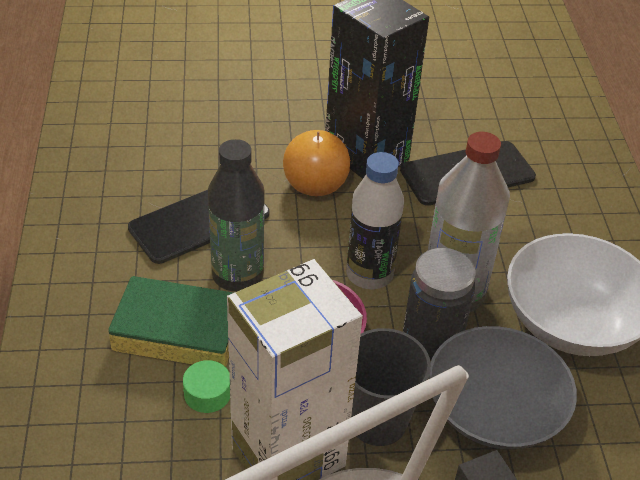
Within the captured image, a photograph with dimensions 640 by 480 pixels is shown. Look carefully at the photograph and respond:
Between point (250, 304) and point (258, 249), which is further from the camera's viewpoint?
point (258, 249)

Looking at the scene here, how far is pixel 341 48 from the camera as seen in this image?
1.08m

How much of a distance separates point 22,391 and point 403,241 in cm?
42.3

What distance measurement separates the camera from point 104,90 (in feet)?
4.13

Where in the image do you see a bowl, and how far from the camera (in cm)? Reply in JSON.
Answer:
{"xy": [507, 387], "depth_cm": 95.6}

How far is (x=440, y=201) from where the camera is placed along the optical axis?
94.5cm

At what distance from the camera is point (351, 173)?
116.9 cm

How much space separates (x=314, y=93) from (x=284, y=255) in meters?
0.29

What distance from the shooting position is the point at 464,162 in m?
0.92

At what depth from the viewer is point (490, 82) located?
1.31 meters

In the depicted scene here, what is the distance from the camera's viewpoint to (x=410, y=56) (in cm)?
106.8

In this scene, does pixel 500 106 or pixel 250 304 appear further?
pixel 500 106

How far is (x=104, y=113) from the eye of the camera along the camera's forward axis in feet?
4.02

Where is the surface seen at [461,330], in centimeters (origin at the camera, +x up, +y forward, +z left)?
(-8.6, 96.0, -13.5)

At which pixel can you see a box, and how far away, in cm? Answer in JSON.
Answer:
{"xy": [375, 77], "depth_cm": 105.7}

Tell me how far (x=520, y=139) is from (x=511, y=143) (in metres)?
0.03

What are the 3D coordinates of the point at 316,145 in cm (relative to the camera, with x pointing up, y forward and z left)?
(10.3, 109.5, 0.4)

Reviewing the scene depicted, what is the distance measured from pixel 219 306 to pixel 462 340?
0.24 meters

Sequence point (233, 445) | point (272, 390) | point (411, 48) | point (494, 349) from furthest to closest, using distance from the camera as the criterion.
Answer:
point (411, 48) → point (494, 349) → point (233, 445) → point (272, 390)
